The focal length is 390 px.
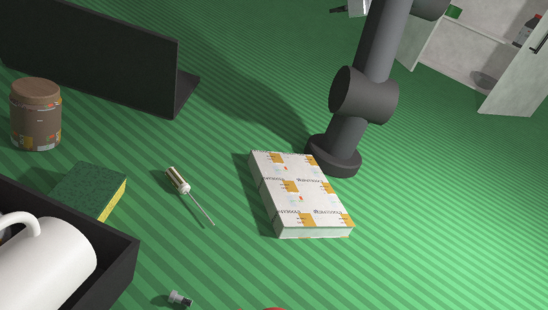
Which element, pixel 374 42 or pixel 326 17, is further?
pixel 326 17

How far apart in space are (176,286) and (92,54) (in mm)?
456

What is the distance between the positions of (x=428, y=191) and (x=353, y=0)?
536 millimetres

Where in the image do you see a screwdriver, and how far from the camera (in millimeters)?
[181,186], 643 millimeters

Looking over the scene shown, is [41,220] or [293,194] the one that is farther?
[293,194]

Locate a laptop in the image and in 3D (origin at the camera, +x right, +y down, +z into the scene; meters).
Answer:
[95,55], at (-0.326, -0.182, 0.707)

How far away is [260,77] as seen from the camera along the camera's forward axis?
1.183m

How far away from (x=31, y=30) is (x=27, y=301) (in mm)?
550

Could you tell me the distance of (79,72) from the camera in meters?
0.758

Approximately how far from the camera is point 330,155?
85.4cm

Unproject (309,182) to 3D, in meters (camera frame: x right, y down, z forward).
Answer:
(0.068, 0.053, 0.752)

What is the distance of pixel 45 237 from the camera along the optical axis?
359mm

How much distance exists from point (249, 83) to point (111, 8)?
54.8 cm

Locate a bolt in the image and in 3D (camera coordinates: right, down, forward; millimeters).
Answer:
[179,299], at (-118, 180, 483)

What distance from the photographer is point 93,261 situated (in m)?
0.390

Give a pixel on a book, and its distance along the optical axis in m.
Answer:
(298, 196), 0.704 m

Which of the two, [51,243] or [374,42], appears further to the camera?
[374,42]

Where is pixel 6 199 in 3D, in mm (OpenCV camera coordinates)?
(-332, 55, 480)

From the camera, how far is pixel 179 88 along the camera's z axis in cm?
93.4

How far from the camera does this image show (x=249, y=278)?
558mm

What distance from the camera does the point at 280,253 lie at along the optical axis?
0.617m
